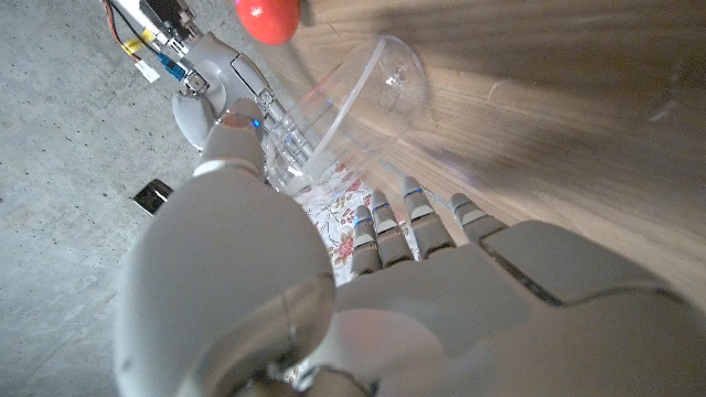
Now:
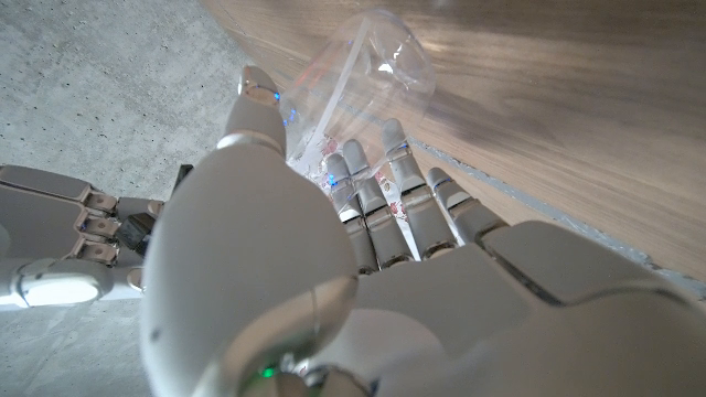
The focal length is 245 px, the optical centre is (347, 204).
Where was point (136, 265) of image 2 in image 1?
hidden
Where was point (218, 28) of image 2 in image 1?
[267, 68]
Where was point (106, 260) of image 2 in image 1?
hidden
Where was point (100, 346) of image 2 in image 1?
[105, 346]
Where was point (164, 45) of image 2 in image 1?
hidden
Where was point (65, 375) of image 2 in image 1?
[67, 370]
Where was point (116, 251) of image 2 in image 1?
hidden
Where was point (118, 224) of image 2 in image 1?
hidden
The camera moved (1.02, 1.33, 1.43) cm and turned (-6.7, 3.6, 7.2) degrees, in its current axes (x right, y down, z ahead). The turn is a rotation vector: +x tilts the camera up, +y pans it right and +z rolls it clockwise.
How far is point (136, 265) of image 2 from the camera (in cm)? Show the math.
In image 1: hidden, so can't triangulate
Depth ~ 21.7 cm
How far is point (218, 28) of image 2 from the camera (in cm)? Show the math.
In image 1: (267, 68)
Lens distortion: small, but non-square pixels can throw off triangulation
Depth ~ 66.1 cm
